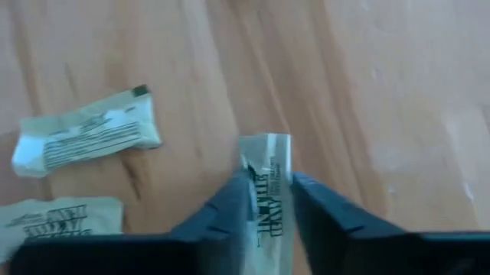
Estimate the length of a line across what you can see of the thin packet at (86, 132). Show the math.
Actual span: about 5.1 cm
Edges: (15, 151), (153, 115)
Span in pixels = sqrt((153 - 15)^2 + (151 - 115)^2) = 143 px
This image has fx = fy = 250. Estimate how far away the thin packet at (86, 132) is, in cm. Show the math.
Depth = focal length * actual span / span in pixels = 250 * 5.1 / 143 = 8.9 cm
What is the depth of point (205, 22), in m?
0.096
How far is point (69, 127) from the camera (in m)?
0.092
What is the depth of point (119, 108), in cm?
9.6
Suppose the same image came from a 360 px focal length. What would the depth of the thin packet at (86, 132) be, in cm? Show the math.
Depth = focal length * actual span / span in pixels = 360 * 5.1 / 143 = 12.8 cm
